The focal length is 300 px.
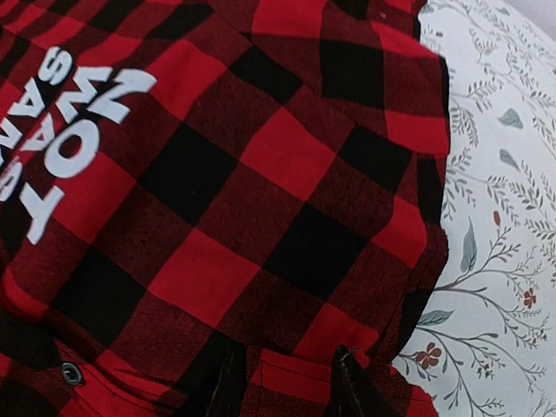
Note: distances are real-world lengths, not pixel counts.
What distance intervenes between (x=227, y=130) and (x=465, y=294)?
165 mm

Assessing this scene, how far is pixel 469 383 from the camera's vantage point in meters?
0.133

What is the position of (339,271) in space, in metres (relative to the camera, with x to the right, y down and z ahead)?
(0.029, 0.031, 0.138)

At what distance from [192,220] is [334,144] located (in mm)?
83

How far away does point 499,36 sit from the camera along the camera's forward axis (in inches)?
8.10

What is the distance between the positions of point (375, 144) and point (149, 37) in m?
0.159

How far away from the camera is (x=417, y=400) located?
11.7 centimetres

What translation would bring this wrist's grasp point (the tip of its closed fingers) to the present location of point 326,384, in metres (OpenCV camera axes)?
(0.020, 0.030, 0.026)

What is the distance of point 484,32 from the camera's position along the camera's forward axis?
204mm

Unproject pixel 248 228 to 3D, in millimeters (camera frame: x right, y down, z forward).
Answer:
(-15, 11, 142)

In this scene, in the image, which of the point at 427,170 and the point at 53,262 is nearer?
the point at 53,262

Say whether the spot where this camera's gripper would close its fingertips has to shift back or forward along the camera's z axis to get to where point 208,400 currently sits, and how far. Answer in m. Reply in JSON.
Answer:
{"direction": "back", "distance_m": 0.032}

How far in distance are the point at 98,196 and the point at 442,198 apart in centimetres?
18.5

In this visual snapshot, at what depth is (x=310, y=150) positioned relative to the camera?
0.498 feet

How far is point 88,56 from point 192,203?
14.2 centimetres

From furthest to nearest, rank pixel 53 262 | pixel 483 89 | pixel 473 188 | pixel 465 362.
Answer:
1. pixel 483 89
2. pixel 473 188
3. pixel 465 362
4. pixel 53 262

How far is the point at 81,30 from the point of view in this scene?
171mm

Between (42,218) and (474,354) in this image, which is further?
(474,354)

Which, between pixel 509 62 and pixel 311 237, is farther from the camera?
pixel 509 62

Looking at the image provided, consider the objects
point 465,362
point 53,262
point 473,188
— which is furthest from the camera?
point 473,188

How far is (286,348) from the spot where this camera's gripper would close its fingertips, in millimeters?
38

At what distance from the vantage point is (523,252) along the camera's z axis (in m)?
0.155

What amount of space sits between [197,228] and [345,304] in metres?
0.080

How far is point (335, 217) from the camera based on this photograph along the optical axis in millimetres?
145

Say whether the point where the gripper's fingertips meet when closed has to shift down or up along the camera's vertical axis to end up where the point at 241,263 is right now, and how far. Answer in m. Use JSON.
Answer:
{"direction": "up", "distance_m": 0.026}

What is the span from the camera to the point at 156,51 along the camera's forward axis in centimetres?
15.5

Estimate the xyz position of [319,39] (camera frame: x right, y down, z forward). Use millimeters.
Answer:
(24, -103, 162)
